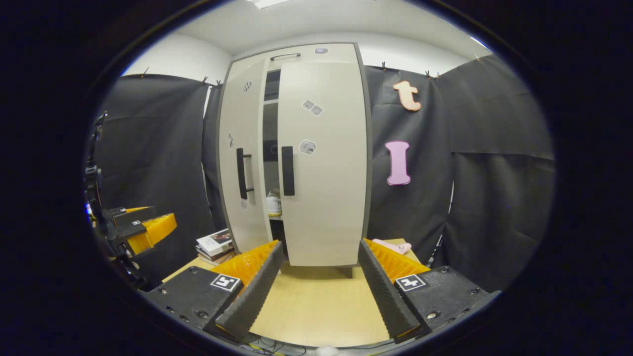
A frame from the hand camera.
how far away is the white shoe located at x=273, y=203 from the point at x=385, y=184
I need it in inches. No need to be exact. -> 25 inches
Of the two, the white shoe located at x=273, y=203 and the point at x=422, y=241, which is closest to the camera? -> The white shoe located at x=273, y=203
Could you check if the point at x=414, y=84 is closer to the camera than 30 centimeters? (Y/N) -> N
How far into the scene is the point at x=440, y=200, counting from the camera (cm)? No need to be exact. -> 78 centimeters
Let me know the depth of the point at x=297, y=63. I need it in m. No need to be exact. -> 0.32 meters
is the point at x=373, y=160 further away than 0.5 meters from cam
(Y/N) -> Y
